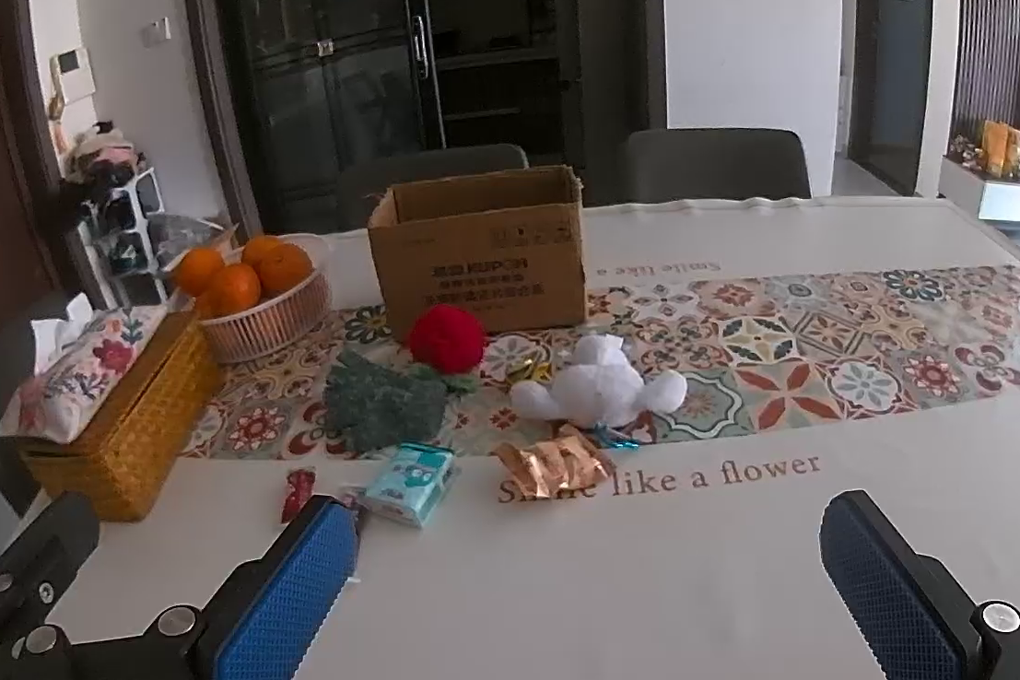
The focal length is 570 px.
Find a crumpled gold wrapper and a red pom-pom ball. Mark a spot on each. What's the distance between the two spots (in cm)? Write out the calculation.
Crumpled gold wrapper: pixel (556, 465), depth ≈ 44.4 cm
Red pom-pom ball: pixel (447, 336), depth ≈ 55.1 cm
Offset in the image plane ≈ 15.3 cm
Depth offset = 55.1 − 44.4 = 10.7 cm
Total distance = √(offset in the image plane² + depth offset²) = √(15.3² + 10.7²) = 18.7 cm
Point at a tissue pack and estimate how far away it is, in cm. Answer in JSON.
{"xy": [413, 484], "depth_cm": 43.0}
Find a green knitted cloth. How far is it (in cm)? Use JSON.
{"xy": [385, 405], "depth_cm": 51.2}
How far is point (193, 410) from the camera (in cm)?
53.5
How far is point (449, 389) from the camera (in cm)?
57.4
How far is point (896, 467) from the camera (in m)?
0.438
